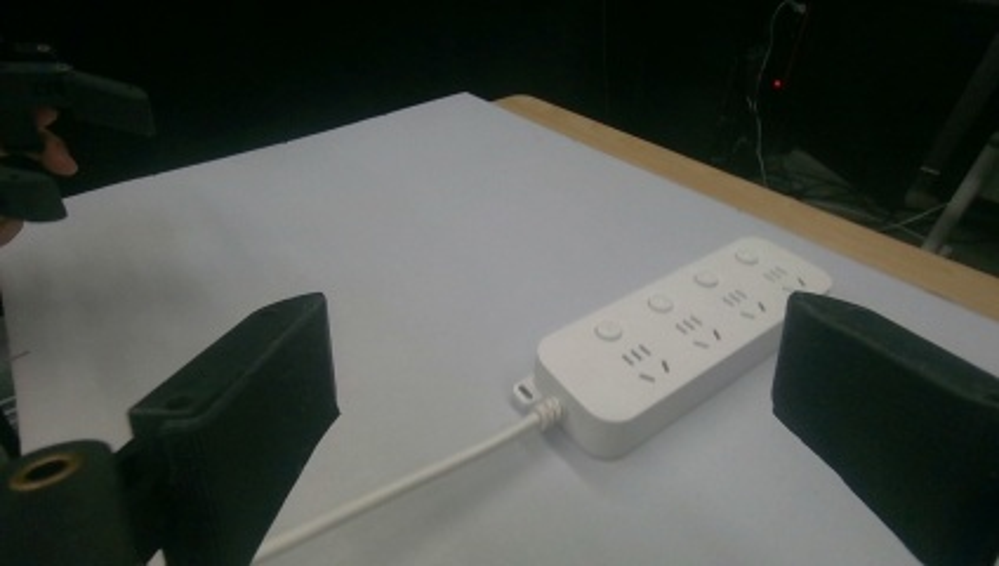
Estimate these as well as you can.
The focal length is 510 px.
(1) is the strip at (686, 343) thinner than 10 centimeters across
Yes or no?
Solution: Yes.
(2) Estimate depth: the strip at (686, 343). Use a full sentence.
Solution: The camera sees the strip at (686, 343) at a depth of 28.1 centimeters.
